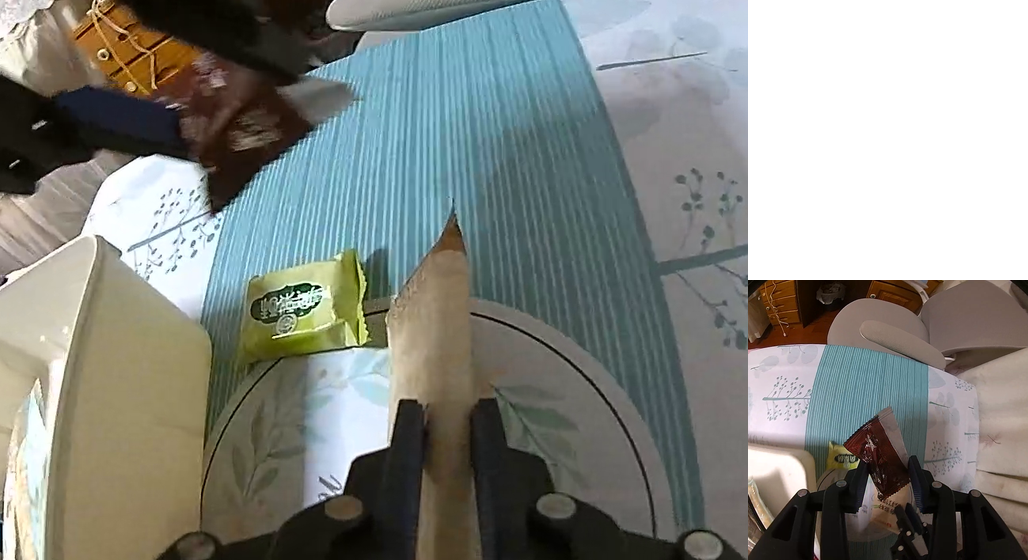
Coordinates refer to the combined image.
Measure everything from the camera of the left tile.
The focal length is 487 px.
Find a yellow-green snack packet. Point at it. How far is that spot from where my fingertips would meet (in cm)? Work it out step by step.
Where the fingertips would meet: at (450, 421), depth ≈ 12.9 cm
Yellow-green snack packet: at (307, 317), depth ≈ 20.0 cm
Ahead = object depth - fingertip depth = 20.0 - 12.9 = 7.1 cm
Right of the fingertips ≈ -6.0 cm
Down from the fingertips ≈ -2.4 cm
Straight-line distance = √(ahead² + right² + down²) = √(7.1² + (-6.0)² + (-2.4)²) = 9.6 cm
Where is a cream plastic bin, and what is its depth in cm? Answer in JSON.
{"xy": [112, 328], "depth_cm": 15.9}
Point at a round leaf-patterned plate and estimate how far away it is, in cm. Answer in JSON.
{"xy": [603, 399], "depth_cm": 16.2}
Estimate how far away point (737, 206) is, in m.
0.18
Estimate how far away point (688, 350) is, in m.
0.16
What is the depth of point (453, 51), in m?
0.28
